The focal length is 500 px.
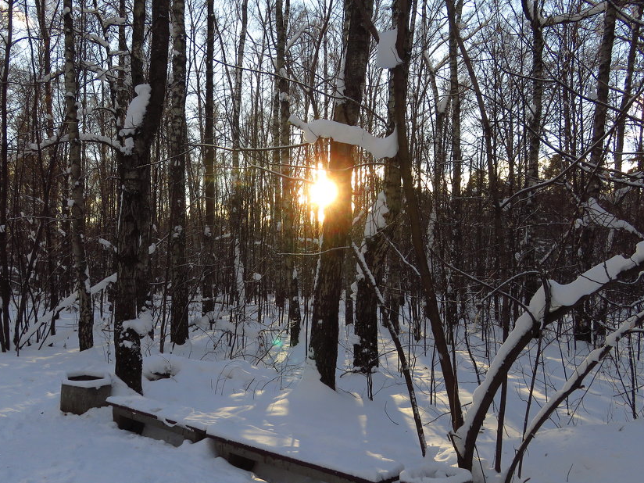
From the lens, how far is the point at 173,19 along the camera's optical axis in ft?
30.9

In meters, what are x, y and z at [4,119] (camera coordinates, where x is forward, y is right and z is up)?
(8.00, -5.19, 1.98)

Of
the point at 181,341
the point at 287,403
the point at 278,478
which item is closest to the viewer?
the point at 278,478

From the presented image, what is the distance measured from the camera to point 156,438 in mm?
4625

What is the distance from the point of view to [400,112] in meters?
3.29

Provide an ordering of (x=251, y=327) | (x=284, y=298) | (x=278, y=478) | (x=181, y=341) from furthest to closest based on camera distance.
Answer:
(x=284, y=298) > (x=251, y=327) > (x=181, y=341) > (x=278, y=478)

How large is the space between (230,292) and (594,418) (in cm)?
865

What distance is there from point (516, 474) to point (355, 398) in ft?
6.76

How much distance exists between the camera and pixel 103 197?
1400cm

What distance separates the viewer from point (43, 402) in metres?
5.56

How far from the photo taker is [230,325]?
32.1 feet

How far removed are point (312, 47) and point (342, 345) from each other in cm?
1075

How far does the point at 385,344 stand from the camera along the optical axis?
32.7 ft

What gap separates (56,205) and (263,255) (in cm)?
694

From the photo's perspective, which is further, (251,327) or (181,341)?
(251,327)

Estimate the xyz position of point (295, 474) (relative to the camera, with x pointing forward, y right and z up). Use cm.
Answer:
(383, -21, -182)

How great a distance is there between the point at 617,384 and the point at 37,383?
7.77 meters

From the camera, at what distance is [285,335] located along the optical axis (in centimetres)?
1140

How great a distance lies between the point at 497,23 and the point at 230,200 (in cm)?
1145

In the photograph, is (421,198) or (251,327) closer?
(421,198)

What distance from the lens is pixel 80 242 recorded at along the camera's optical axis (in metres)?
8.68

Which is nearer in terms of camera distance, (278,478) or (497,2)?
(278,478)

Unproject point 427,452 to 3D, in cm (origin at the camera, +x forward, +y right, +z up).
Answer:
(423, 89, -179)
